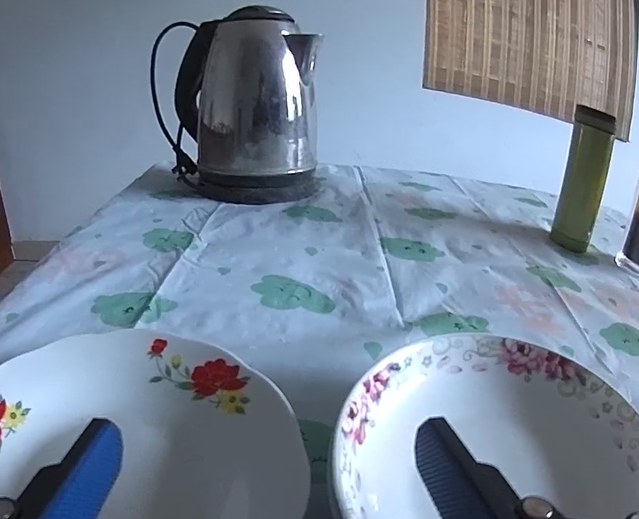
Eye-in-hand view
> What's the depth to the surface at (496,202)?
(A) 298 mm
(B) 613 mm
B
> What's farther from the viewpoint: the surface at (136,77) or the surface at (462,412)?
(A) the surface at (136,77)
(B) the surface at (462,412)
A
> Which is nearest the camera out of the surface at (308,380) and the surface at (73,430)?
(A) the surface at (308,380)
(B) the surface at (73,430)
B
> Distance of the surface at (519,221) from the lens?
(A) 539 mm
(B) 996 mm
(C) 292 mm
A
